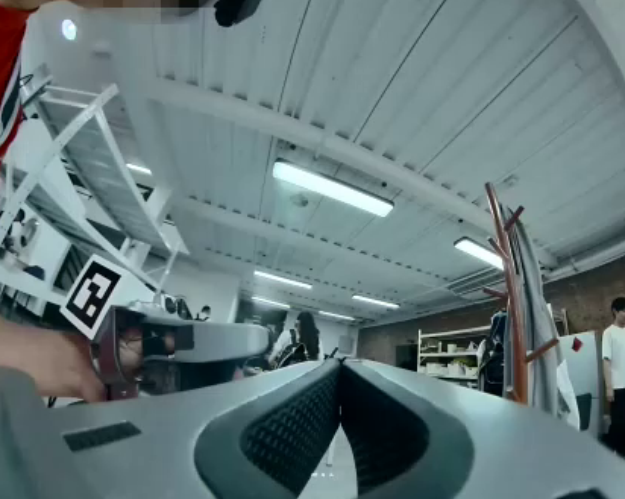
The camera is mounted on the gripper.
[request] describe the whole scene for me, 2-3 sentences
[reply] A gripper with dark textured fingers fills the bottom of the view, with a hand and a black-and-white square marker at the left. Behind it is a large room with a white ribbed ceiling and long strip lights, plus a wooden coat rack and shelves on the right. A few people are in the background, including one with long dark hair and one in a white top at the right edge.
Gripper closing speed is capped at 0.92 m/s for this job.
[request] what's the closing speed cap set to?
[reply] 0.92 m/s
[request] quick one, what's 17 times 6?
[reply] 102
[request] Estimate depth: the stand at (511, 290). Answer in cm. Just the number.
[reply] 48
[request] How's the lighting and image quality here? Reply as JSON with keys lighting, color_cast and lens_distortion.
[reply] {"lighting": "indoor, overhead strip lights", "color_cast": "cool blue-green", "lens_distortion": "strong wide-angle"}
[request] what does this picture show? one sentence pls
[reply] A wide-angle view from a gripper, looking up across an indoor workspace with ceiling strip lights, a coat rack, shelves and some people in the background.
